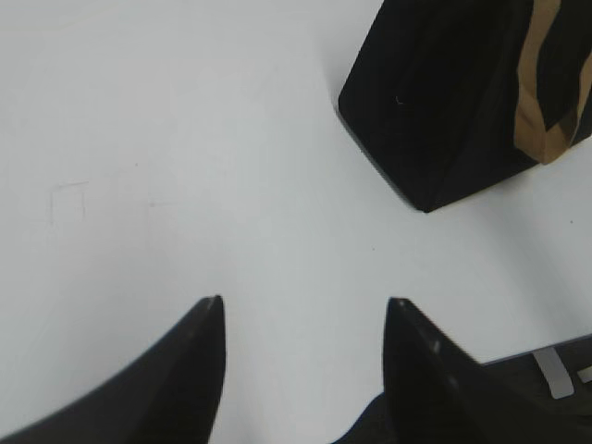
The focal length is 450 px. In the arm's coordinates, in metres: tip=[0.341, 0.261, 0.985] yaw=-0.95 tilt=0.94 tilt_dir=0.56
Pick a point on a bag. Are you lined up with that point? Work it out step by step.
Bag: pixel (435, 111)
Going straight down, the gripper lands at: (273, 441)
Offset right in the image ~ 0.119 m
Offset up in the image ~ 0.233 m
Image right, in the arm's axes = (cos(yaw), sin(yaw)) = (cos(-0.95), sin(-0.95)) = (0.582, -0.813)
Image up, in the arm's axes = (-sin(yaw), cos(yaw)) = (0.813, 0.582)
Move = offset right * image right + offset up * image up = 0.119 * (0.582, -0.813) + 0.233 * (0.813, 0.582) = (0.259, 0.039) m
Target = tip + move = (0.341, 0.261) + (0.259, 0.039) = (0.600, 0.300) m
Length of the move = sqrt(0.259**2 + 0.039**2) = 0.262 m
Lined up (within 0.02 m)? 0.262 >= 0.02, so no
